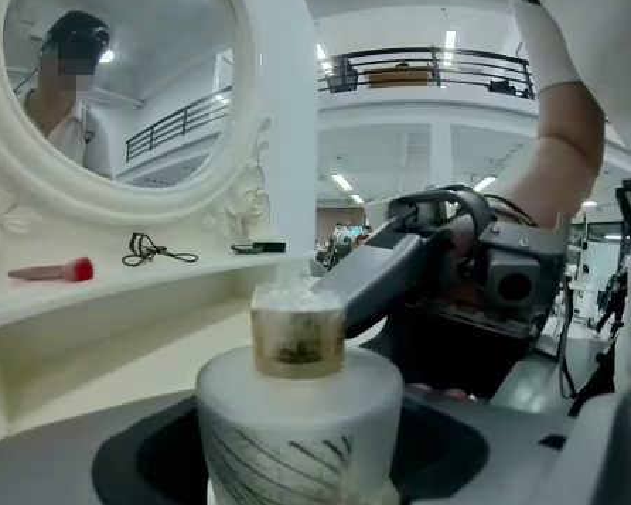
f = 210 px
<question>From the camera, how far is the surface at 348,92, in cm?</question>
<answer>About 249.2 centimeters.</answer>
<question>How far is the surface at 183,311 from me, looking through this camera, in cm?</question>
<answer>Looks like 27.7 centimeters.</answer>
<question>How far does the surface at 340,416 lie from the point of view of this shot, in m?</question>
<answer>Looks like 0.058 meters.</answer>
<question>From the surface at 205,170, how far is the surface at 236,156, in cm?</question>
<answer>Straight line: 7.7 centimeters.</answer>
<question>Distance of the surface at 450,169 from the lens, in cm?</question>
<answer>The surface at 450,169 sits about 219.4 centimeters away.</answer>
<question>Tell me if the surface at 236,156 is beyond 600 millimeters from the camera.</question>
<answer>no</answer>
